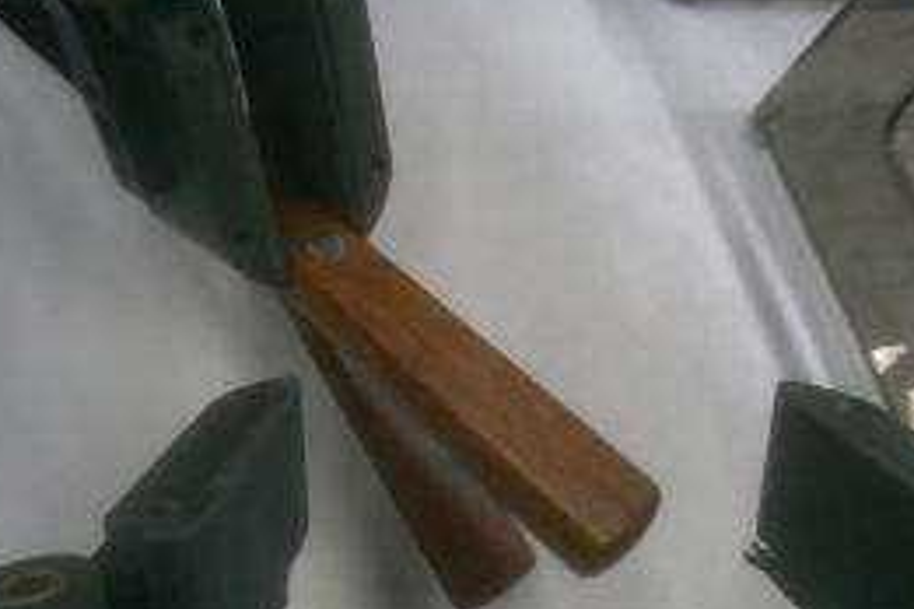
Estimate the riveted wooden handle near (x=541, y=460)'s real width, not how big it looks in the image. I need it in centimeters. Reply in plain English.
The physical width of the riveted wooden handle near (x=541, y=460) comes out to 1.5 centimeters.
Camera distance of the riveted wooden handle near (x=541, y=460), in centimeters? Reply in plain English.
Seen from the camera, the riveted wooden handle near (x=541, y=460) lies at a depth of 10.2 centimeters.
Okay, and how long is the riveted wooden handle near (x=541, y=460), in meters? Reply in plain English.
Based on the photo, the length of the riveted wooden handle near (x=541, y=460) is estimated at 0.067 meters.
